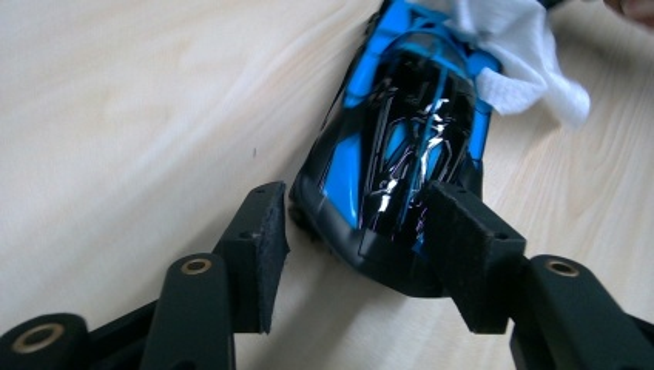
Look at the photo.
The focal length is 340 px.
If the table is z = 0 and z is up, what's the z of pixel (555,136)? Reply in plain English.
It's 0.0 cm up.

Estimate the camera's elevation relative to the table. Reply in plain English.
It's 12.0 cm up.

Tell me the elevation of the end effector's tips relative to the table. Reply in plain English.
The drop is 2.0 cm.

